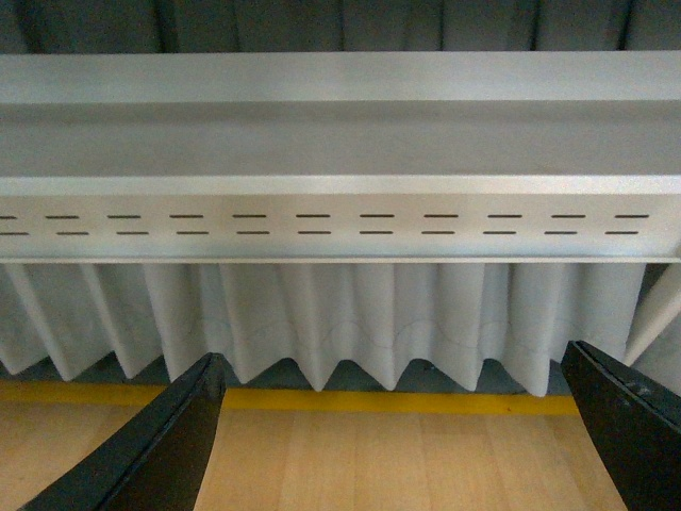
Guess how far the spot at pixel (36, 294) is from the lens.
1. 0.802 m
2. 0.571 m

1

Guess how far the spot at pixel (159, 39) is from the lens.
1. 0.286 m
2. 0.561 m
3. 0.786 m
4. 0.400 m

2

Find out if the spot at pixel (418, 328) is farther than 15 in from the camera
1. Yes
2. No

1

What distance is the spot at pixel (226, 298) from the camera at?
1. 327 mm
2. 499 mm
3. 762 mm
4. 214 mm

3

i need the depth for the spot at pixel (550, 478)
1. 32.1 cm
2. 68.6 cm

2

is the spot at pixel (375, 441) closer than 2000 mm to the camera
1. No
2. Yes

2

